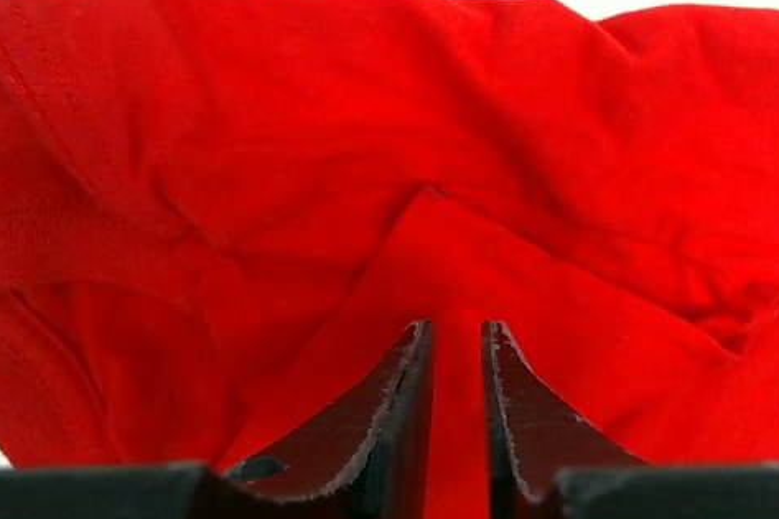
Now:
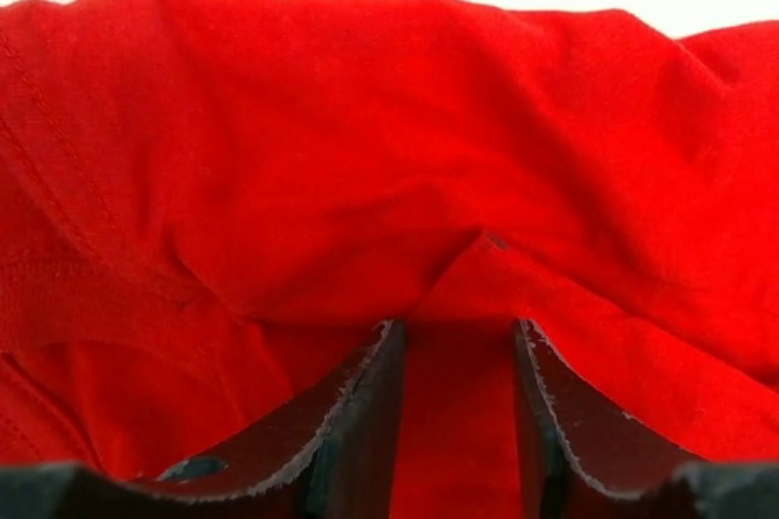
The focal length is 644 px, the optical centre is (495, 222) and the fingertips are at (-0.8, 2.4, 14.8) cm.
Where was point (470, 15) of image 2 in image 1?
out of view
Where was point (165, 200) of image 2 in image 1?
[156, 151]
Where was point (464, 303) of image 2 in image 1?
[415, 247]
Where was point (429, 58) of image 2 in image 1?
[381, 36]
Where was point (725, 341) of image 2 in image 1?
[647, 283]
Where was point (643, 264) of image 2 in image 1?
[570, 213]
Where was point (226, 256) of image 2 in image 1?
[208, 200]
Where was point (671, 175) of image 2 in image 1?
[592, 136]
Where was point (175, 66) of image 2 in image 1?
[164, 38]
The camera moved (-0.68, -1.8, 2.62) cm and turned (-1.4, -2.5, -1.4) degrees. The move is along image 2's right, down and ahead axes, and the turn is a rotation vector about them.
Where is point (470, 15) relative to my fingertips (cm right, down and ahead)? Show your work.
Same point in image 1: out of view, so can't triangulate
Depth by eye ~ 15.0 cm
Right of the camera = (x - centre x) * depth / focal length = (470 - 495) * 15.0 / 644 = -0.6 cm
Down from the camera = (y - centre y) * depth / focal length = (15 - 222) * 15.0 / 644 = -4.8 cm
From the fingertips = (right, down, depth) - fingertips = (-0.6, -4.8, 15.0) - (-0.8, 2.4, 14.8) = (0.2, -7.2, 0.2) cm
Between the fingers? no
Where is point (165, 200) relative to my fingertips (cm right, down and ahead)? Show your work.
Same point in image 1: (156, 151)
Lens distortion: small
With the camera's turn undone = (156, 151) rotated by (1.4, 2.5, 1.4) degrees = (192, 129)
Parallax in y = 129 - 200 = -71 px
Pixels from centre = 129 - 222 = -93 px
Depth = (focal length * move down - pixels from centre * move ahead) / parallax = (644 * (-1.8) - (-93) * 2.62) / (-71) = (-1159.2 - (-243.66)) / (-71) = -915.54 / (-71) = 12.9 cm
Right of the camera = (x - centre x) * depth / focal length = (165 - 495) * 12.9 / 644 = -6.6 cm
Down from the camera = (y - centre y) * depth / focal length = (200 - 222) * 12.9 / 644 = -0.4 cm
From the fingertips = (right, down, depth) - fingertips = (-6.6, -0.4, 12.9) - (-0.8, 2.4, 14.8) = (-5.8, -2.8, -1.9) cm
Between the fingers? no
